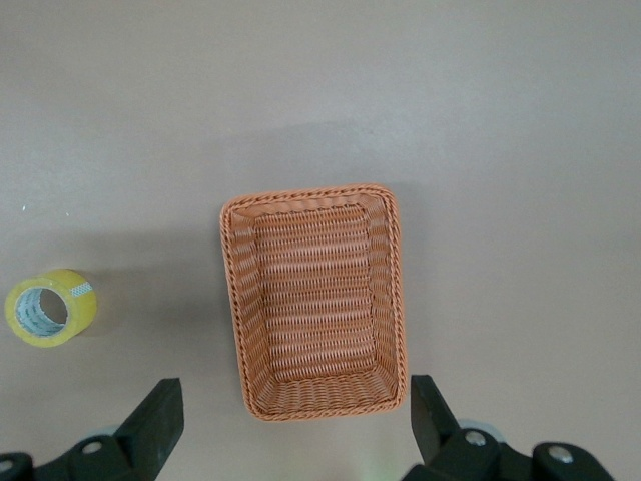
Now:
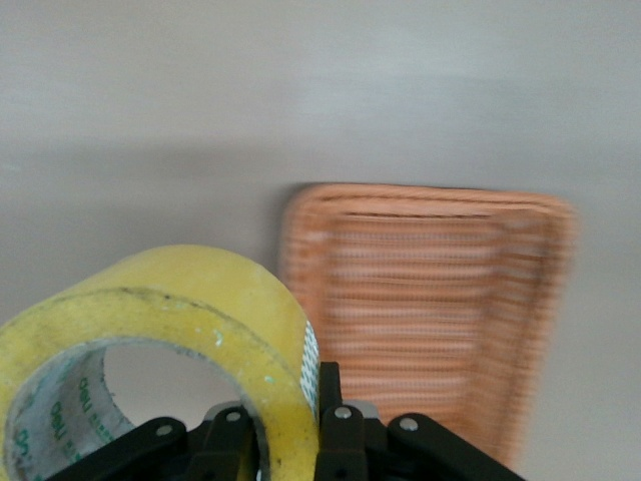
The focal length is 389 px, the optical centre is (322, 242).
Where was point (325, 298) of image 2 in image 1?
[258, 272]
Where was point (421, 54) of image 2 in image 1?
[289, 114]
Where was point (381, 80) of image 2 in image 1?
[268, 133]
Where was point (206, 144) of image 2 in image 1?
[173, 185]
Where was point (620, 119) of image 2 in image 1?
[427, 132]
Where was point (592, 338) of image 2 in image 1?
[456, 283]
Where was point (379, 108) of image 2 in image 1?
[270, 149]
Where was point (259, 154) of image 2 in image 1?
[204, 186]
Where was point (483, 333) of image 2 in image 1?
[371, 286]
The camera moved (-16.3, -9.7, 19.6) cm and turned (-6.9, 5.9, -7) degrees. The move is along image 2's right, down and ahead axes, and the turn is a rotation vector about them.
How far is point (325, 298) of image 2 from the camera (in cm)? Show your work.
Same point in image 1: (258, 272)
Lens distortion: small
With the camera's turn undone = (258, 272) rotated by (6.9, -5.9, 7) degrees = (216, 215)
Shift in x = 216 − 325 = -109 px
Pixels from centre = 216 − 322 = -106 px
Depth = (focal length × move right − pixels from centre × move ahead) / shift = (389 × (-16.3) − (-106) × 19.6) / (-109) = (-6340.7 − (-2077.6)) / (-109) = -4263.1 / (-109) = 39.1 cm
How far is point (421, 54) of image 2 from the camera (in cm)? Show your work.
Same point in image 1: (289, 114)
Lens distortion: small
With the camera's turn undone = (289, 114) rotated by (6.9, -5.9, 7) degrees = (265, 52)
Shift in x = 265 − 421 = -156 px
Pixels from centre = 265 − 322 = -57 px
Depth = (focal length × move right − pixels from centre × move ahead) / shift = (389 × (-16.3) − (-57) × 19.6) / (-156) = (-6340.7 − (-1117.2)) / (-156) = -5223.5 / (-156) = 33.5 cm
